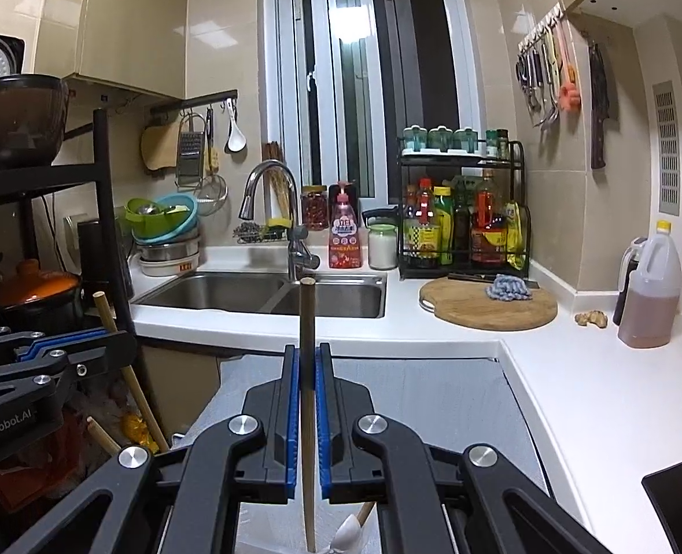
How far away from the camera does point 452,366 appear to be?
2.034ft

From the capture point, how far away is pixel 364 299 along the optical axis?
102.6 centimetres

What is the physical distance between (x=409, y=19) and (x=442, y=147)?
57.6cm

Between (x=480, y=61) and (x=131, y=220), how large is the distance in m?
1.30

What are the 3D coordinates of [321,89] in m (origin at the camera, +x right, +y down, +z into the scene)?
(-0.061, -0.700, 1.194)

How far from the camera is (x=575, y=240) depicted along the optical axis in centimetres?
69.2

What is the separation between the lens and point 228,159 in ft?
3.90

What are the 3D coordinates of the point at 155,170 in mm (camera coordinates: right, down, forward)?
(-735, -429, 1234)

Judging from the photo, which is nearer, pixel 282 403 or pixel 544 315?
pixel 282 403

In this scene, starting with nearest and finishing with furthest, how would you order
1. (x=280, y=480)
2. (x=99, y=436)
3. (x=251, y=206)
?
(x=280, y=480) < (x=99, y=436) < (x=251, y=206)

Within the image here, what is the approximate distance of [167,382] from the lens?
78.5cm

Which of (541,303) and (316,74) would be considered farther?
(316,74)

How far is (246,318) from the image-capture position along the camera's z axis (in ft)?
2.54

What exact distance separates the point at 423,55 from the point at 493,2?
363 millimetres

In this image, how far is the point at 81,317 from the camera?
0.63 m

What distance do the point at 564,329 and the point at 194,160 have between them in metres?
1.29

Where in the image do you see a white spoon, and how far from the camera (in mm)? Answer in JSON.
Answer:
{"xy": [347, 531], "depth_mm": 161}

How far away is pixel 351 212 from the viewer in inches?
44.72
